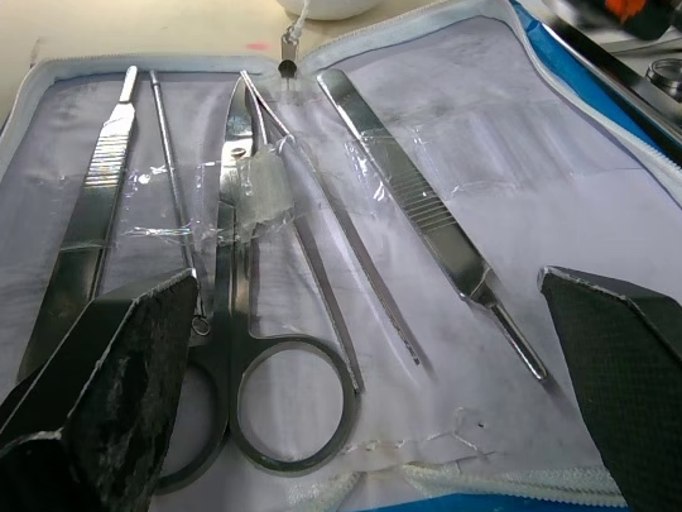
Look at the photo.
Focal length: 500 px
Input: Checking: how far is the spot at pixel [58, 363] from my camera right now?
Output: 0.057 meters.
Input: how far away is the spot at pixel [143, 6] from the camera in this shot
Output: 0.225 meters.
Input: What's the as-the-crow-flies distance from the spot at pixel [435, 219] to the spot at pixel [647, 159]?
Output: 0.058 meters.
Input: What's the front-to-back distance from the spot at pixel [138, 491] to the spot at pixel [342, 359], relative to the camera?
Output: 0.032 meters.
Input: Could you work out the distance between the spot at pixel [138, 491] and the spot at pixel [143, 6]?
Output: 0.227 meters.
